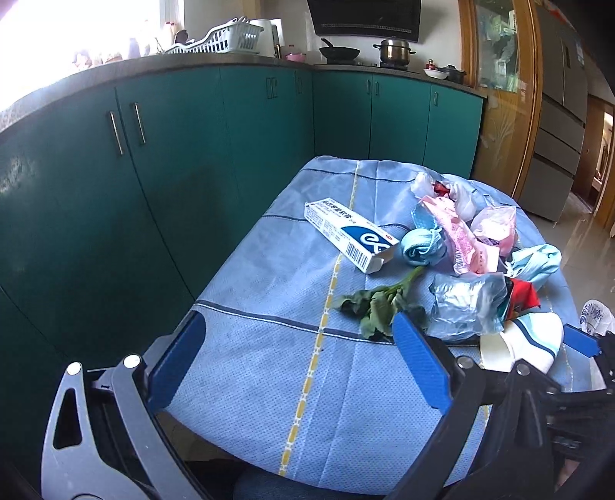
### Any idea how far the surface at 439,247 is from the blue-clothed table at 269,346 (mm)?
197

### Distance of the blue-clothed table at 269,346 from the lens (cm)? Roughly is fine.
19

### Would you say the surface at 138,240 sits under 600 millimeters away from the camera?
yes

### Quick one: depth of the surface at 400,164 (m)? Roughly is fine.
0.47

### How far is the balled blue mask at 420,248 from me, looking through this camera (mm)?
228

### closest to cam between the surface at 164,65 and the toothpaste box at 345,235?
toothpaste box at 345,235

